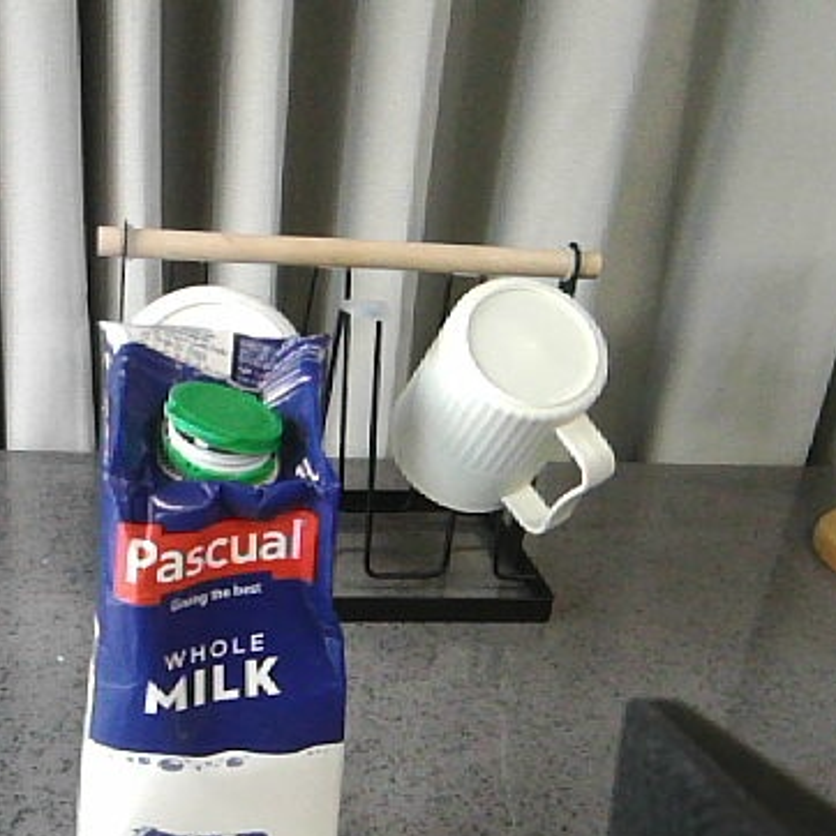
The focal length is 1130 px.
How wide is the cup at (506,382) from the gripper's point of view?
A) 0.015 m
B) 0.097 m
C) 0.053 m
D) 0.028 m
B
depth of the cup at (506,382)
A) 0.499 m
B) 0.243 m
A
